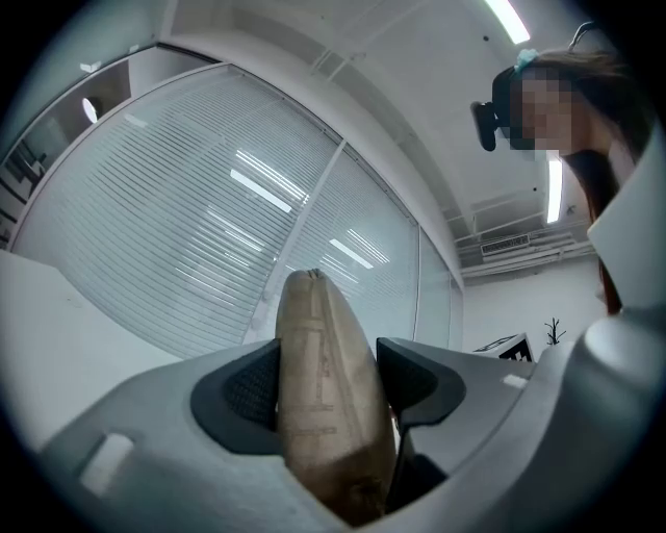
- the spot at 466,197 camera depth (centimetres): 199.3
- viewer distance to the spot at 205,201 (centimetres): 44.8
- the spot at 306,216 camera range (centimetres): 68.3
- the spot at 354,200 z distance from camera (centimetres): 96.0
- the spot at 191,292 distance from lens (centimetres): 37.9
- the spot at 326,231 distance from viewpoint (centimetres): 75.5
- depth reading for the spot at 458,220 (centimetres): 242.8
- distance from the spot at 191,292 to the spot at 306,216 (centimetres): 52.7
